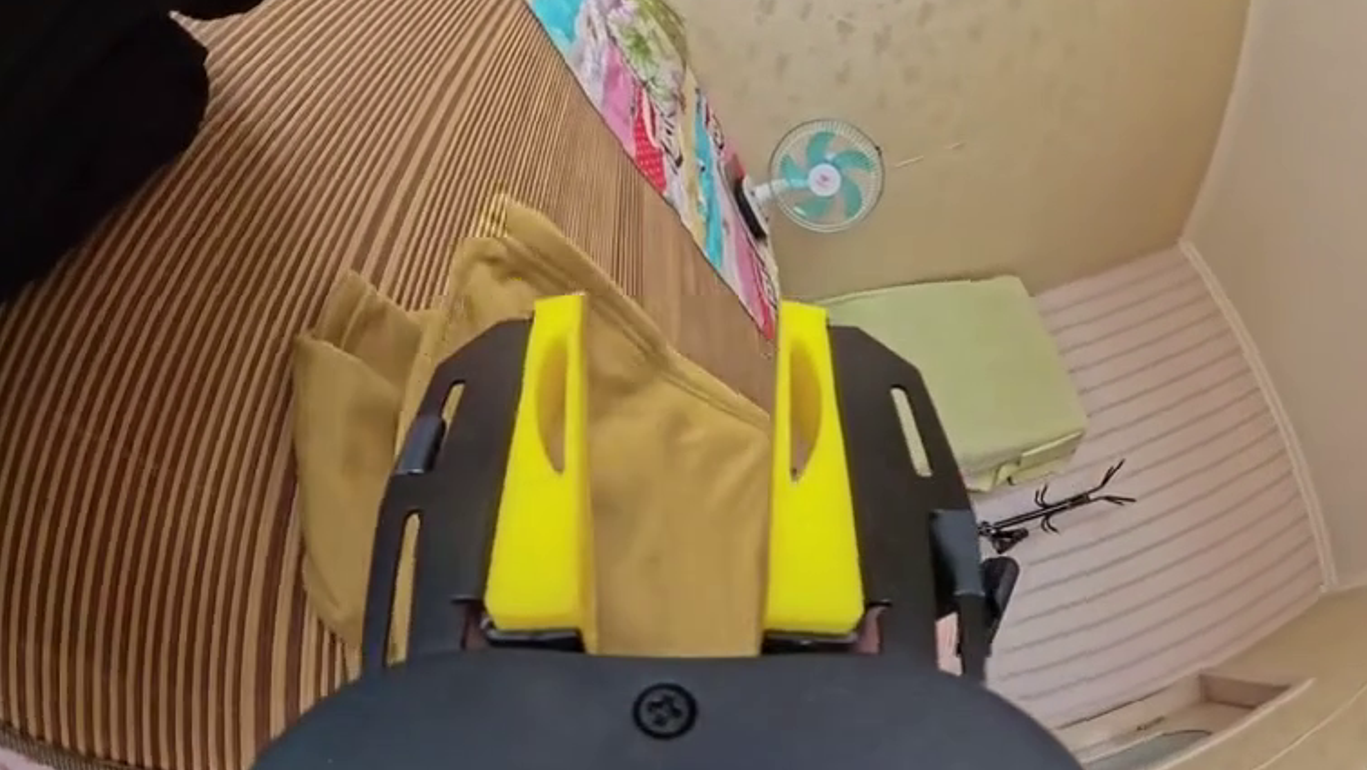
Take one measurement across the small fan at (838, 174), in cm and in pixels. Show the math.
Physical span ≈ 41.0 cm
Edge pixels: (767, 178), (883, 172)
Apparent span = √((883 − 767)² + (178 − 172)²) = 116 px
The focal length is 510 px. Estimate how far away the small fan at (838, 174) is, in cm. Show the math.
Distance from the camera = focal length × physical span / apparent span = 510 × 41.0 / 116 = 180.3 cm
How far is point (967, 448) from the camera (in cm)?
217.8
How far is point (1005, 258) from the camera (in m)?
2.541
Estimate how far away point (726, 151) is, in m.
1.857
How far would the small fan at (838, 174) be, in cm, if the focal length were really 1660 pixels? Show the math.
Distance from the camera = focal length × physical span / apparent span = 1660 × 41.0 / 116 = 586.7 cm
